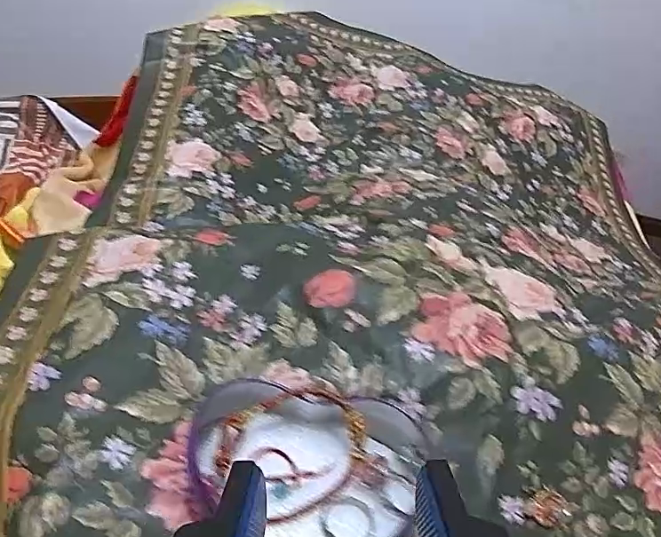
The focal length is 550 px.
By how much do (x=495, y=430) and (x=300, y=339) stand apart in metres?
0.113

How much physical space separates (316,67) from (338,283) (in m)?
0.508

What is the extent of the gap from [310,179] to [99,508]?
453 millimetres

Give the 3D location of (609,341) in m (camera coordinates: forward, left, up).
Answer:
(0.313, -0.176, -0.042)

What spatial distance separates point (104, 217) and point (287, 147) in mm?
233

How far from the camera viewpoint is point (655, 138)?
169.4 centimetres

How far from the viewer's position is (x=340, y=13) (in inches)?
55.27

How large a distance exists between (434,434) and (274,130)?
1.492ft

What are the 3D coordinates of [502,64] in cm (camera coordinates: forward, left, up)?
(152.3, -51.0, 63.2)

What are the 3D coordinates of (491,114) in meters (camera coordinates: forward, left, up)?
(0.768, -0.236, 0.233)

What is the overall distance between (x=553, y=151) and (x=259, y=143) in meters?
0.460

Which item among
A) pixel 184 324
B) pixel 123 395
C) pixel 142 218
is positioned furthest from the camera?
pixel 142 218

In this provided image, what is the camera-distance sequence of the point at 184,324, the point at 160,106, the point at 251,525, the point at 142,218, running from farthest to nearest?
the point at 160,106 > the point at 142,218 > the point at 184,324 > the point at 251,525

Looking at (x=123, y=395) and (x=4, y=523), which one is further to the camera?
(x=123, y=395)

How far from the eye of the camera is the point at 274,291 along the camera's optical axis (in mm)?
312

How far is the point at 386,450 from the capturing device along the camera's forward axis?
222 millimetres

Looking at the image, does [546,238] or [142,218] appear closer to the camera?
[142,218]

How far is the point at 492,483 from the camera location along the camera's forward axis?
24.6cm

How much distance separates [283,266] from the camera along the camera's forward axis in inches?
12.75

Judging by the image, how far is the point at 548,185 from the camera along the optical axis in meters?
0.742

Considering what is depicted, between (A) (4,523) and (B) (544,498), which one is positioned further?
(B) (544,498)

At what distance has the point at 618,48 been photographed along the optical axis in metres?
1.479

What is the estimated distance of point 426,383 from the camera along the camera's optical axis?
0.273 m
